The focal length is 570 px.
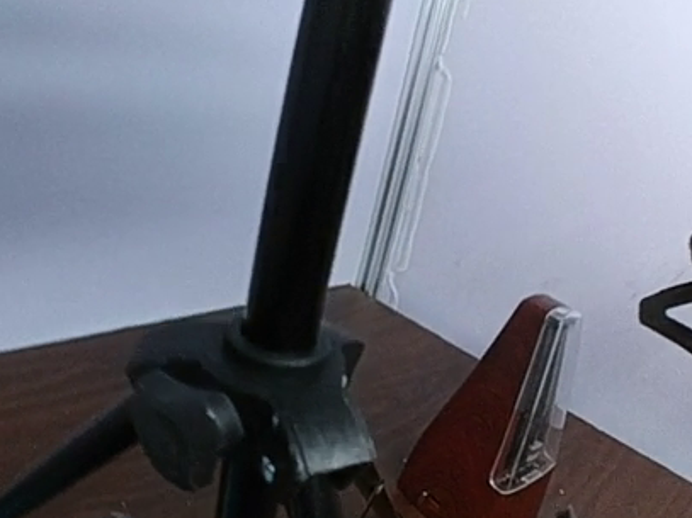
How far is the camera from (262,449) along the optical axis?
121mm

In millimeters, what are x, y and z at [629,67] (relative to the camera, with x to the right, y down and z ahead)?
(344, -231, 607)

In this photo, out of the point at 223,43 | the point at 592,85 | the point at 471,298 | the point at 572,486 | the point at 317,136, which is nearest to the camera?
the point at 317,136

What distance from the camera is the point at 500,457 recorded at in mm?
393

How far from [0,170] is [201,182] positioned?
229mm

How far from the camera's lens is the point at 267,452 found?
12.0cm

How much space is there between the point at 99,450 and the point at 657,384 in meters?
0.660

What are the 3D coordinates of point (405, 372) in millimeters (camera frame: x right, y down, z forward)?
(70, 133, 658)

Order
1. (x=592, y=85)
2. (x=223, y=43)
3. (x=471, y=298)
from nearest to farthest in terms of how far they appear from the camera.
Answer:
(x=223, y=43) → (x=592, y=85) → (x=471, y=298)

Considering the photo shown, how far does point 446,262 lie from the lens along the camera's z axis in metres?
0.826

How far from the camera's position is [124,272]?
0.590 m

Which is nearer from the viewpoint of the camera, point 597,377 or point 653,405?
point 653,405

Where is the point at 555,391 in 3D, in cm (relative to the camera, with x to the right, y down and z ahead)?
(15.5, 9.8, 39.8)

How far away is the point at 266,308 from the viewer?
12.8 centimetres

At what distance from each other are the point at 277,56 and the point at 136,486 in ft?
1.585

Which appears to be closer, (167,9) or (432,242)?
(167,9)

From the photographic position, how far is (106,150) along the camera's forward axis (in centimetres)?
52.8

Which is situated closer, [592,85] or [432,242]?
[592,85]

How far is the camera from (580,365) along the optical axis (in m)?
0.689

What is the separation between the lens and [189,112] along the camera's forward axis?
1.910ft

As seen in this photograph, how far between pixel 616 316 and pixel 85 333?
0.622 meters

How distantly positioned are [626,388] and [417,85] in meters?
0.507

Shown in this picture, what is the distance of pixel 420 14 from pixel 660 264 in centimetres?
47.7
